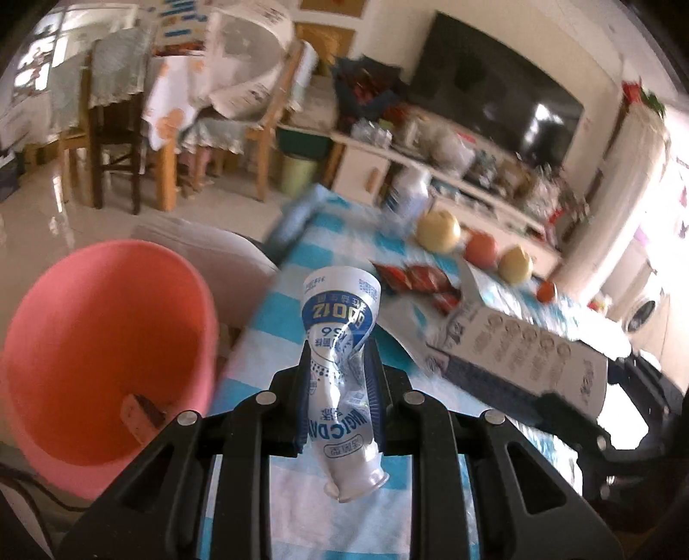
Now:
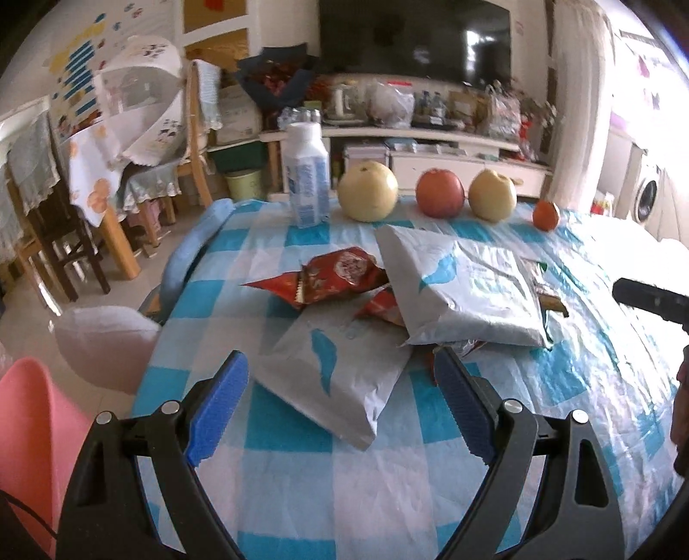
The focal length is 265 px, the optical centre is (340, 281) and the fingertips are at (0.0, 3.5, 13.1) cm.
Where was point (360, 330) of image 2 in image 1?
[435, 313]
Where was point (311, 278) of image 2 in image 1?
[415, 276]
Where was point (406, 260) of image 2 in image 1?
[475, 285]
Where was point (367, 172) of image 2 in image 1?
[445, 218]
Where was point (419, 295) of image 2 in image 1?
[478, 304]
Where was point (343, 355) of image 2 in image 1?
[429, 323]
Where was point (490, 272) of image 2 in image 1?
[508, 310]
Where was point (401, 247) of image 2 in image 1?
[473, 277]
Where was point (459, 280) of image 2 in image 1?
[495, 306]
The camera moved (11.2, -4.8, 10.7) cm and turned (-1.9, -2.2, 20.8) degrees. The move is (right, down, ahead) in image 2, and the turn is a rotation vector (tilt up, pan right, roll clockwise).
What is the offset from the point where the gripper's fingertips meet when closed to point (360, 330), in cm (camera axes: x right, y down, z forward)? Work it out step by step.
Match in image 1: (435, 313)
Lens distortion: too large to triangulate
Depth by eye ≈ 17.6 cm
Right of the camera = (x - centre x) * depth / focal length = (360 - 340) * 17.6 / 265 = 1.3 cm
Down from the camera = (y - centre y) * depth / focal length = (330 - 281) * 17.6 / 265 = 3.3 cm
Offset = (right, down, depth) - fingertips = (1.3, 3.3, 17.6) - (0.0, 3.5, 13.1) = (1.3, -0.2, 4.5) cm
Between the fingers? no
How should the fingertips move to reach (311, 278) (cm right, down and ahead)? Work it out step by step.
Match in image 1: (415, 276)
Lens distortion: small
Corrected for the turn = (415, 276) rotated by (1.9, 2.2, -20.8) degrees = (418, 239)
Disparity in x = 418 - 311 = 107 px
Pixels from centre = 418 - 340 = 78 px
Depth = (focal length * move right - pixels from centre * move ahead) / disparity = (265 * 11.2 - 78 * 10.7) / 107 = (2968 - 834.6) / 107 = 2133.4 / 107 = 19.9 cm
Right of the camera = (x - centre x) * depth / focal length = (311 - 340) * 19.9 / 265 = -2.2 cm
Down from the camera = (y - centre y) * depth / focal length = (278 - 281) * 19.9 / 265 = -0.2 cm
Offset = (right, down, depth) - fingertips = (-2.2, -0.2, 19.9) - (0.0, 3.5, 13.1) = (-2.2, -3.7, 6.8) cm
Between the fingers? no
